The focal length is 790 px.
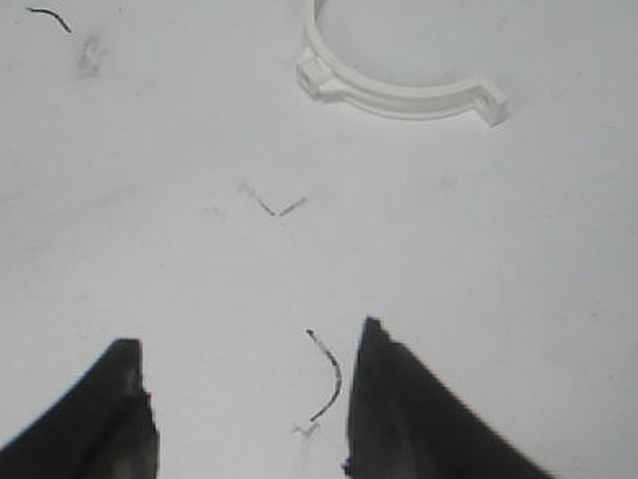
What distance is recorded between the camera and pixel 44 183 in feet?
1.322

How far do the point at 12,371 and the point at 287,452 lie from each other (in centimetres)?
13.1

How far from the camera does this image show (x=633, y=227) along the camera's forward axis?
1.289 ft

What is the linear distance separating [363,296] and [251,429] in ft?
0.263

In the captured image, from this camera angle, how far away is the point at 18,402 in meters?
0.351

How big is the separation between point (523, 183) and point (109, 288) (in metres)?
0.210

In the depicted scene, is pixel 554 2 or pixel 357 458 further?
pixel 554 2

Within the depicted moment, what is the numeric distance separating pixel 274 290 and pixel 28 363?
0.118 meters

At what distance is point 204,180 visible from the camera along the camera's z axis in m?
0.404

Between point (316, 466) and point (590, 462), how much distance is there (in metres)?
0.112

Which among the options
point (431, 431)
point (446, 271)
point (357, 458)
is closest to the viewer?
point (431, 431)

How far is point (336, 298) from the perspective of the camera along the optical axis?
0.375 m

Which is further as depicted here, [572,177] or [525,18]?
[525,18]

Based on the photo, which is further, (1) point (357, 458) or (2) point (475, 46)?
(2) point (475, 46)

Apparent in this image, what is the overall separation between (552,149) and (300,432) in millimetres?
192

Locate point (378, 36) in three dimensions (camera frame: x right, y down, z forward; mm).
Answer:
(33, -114, 447)

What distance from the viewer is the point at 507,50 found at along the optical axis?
1.450 feet

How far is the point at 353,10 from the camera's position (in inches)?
17.94

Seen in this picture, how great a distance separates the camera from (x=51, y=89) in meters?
0.430

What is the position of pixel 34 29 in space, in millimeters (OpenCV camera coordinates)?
(-165, -122, 449)

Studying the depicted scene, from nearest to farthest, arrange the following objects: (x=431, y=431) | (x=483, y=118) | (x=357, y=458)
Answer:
1. (x=431, y=431)
2. (x=357, y=458)
3. (x=483, y=118)

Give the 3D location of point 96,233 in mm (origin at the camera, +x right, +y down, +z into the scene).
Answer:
(-111, -3, 390)

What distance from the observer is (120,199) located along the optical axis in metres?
0.399
